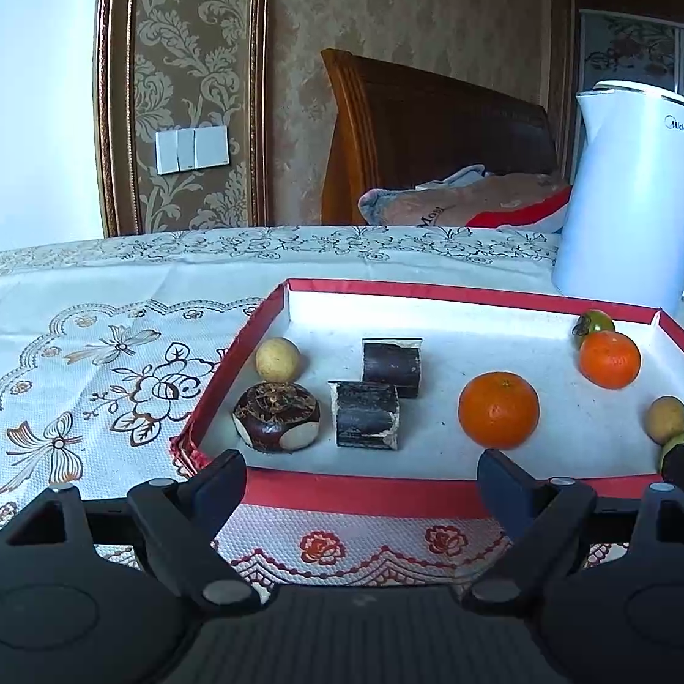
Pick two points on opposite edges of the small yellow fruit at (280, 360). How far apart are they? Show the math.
Actual span ≈ 2.7 cm
Opposite edges: (254, 360), (300, 360)
Span in pixels = 300 − 254 = 46 px
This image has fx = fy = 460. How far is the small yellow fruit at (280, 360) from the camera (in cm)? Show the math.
Depth = focal length × actual span / span in pixels = 460 × 2.7 / 46 = 27.0 cm
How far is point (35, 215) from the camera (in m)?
0.69
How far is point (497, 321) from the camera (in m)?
0.34
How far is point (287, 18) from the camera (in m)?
0.93
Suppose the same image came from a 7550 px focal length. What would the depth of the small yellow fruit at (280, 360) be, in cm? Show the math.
Depth = focal length × actual span / span in pixels = 7550 × 2.7 / 46 = 443.2 cm
